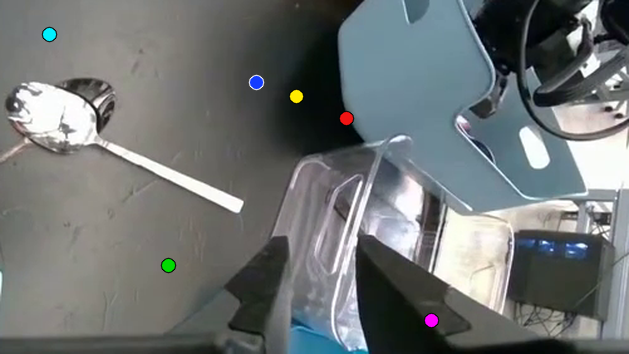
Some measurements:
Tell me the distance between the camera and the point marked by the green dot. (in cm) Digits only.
30.0
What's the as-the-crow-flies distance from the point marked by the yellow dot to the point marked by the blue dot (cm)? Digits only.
4.6
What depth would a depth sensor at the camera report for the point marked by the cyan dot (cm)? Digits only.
25.0
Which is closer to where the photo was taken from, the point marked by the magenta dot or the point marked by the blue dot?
point marked by the magenta dot
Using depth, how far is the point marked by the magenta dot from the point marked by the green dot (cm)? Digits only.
27.2
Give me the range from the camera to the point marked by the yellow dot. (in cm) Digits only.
39.0
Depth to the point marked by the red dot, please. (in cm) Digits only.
43.9
